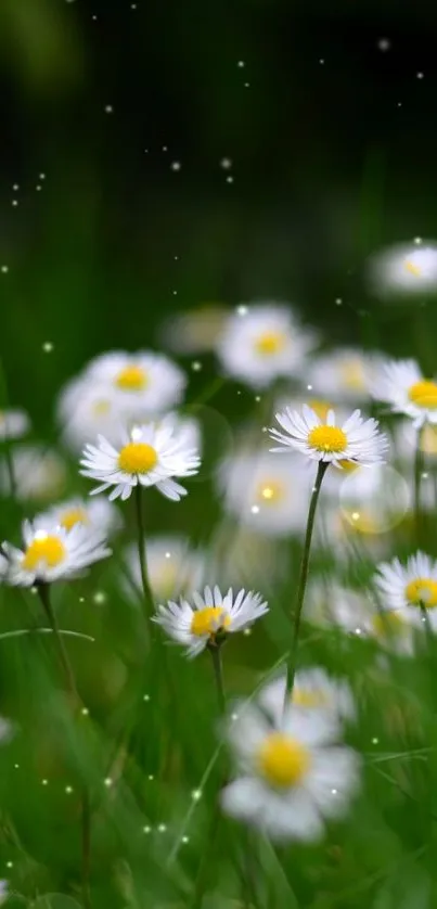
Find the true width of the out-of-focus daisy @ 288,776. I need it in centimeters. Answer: 2.3
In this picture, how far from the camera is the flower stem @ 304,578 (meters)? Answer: 0.326
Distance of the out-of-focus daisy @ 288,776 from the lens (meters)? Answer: 0.300
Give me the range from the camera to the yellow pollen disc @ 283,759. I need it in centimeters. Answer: 30.3
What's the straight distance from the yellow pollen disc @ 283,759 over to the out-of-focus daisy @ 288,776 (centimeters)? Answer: 0.3
